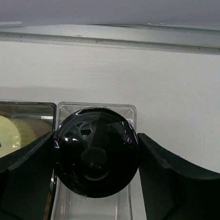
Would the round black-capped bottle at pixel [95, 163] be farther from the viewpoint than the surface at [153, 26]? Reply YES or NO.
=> NO
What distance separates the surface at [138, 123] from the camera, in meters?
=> 0.253
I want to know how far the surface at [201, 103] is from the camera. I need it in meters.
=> 0.262
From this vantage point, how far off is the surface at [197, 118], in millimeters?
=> 258
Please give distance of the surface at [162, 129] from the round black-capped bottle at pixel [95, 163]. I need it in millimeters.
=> 157
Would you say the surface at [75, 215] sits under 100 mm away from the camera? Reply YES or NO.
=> NO
